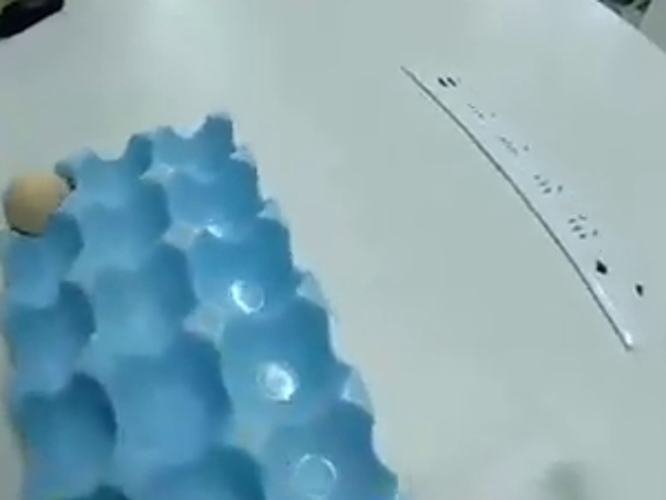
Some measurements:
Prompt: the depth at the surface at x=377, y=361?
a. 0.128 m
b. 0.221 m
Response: b

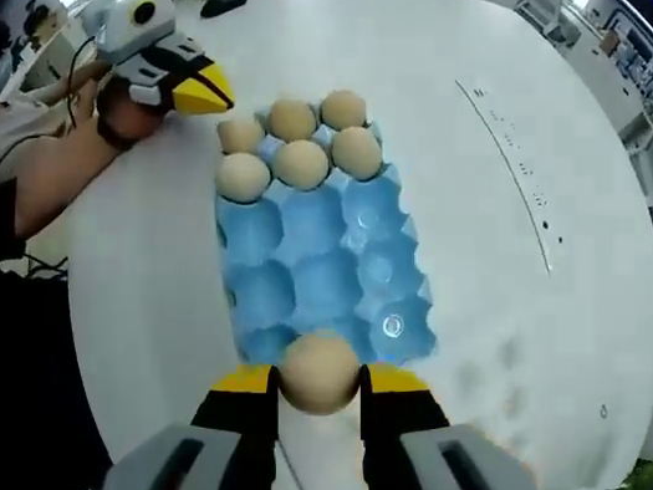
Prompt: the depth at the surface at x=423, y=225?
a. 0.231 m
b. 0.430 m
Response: a

